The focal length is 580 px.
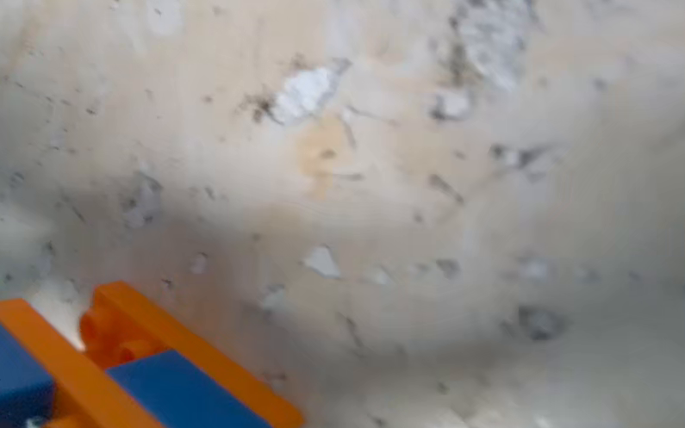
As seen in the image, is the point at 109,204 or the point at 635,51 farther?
the point at 109,204

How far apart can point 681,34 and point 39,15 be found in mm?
147

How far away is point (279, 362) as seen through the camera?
117mm

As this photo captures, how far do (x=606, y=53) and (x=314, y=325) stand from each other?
0.202ft

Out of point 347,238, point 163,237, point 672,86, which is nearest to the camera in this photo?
point 672,86

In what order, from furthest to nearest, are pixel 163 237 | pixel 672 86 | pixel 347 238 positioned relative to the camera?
pixel 163 237 > pixel 347 238 > pixel 672 86

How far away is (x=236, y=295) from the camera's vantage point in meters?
0.122

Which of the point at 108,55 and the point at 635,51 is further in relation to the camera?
the point at 108,55

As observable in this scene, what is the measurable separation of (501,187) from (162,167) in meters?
0.075

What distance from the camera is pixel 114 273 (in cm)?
14.2

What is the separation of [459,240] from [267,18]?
5.4 cm

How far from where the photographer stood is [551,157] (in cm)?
9.3

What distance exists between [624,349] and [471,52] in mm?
46

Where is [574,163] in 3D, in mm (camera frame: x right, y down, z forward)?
(32, -6, 92)

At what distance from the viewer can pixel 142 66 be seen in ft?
0.439

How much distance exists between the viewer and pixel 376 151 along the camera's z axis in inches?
4.17

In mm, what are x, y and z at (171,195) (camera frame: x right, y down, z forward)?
(-40, -4, 131)

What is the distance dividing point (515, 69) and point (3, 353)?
3.86 inches

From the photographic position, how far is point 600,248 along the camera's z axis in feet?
0.295

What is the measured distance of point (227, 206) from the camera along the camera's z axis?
12.3 centimetres

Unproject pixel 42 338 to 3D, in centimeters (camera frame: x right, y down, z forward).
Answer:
(-6.0, 2.3, 10.5)

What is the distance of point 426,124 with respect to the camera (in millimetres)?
101

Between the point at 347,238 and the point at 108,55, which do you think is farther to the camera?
the point at 108,55
